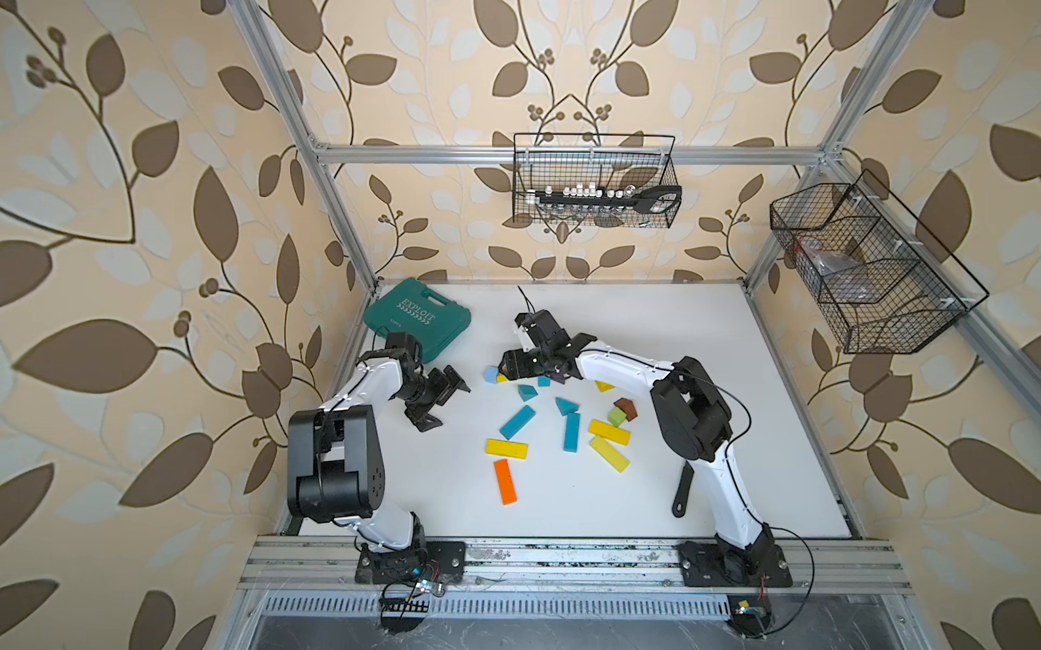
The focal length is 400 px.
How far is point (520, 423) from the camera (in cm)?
93.8
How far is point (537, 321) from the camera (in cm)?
77.8
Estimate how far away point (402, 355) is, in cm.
68.7
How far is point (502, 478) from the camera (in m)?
0.849
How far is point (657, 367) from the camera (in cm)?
60.7
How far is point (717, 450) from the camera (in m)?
0.589
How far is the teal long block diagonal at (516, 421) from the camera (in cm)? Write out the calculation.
Opposite edges: (502, 436), (531, 406)
Actual size ≈ 9.6 cm
Size in pixels = √((531 − 502)² + (436 − 406)²) = 42 px
Distance from the camera = focal length × actual size ÷ size in pixels = 400 × 9.6 ÷ 42 = 91.4 cm
